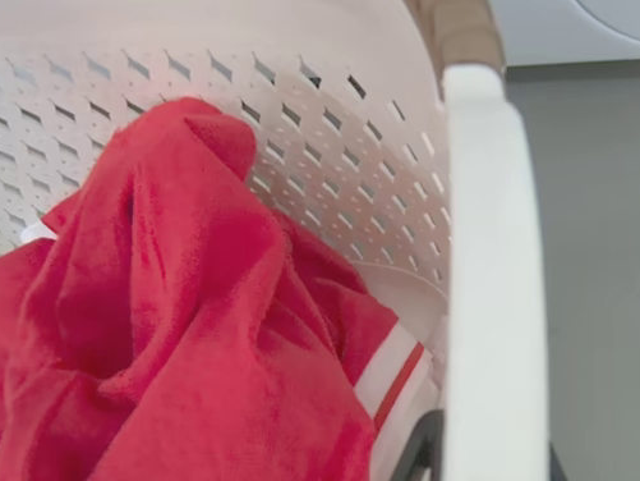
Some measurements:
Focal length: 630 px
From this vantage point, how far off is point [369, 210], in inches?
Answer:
8.5in.
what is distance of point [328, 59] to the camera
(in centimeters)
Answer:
18.2cm.
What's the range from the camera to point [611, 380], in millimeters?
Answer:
Close to 201mm.
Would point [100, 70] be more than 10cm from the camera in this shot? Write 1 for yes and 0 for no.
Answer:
1
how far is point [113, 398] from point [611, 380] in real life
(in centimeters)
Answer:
15.7cm
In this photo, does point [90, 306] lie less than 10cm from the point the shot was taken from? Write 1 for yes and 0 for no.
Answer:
0
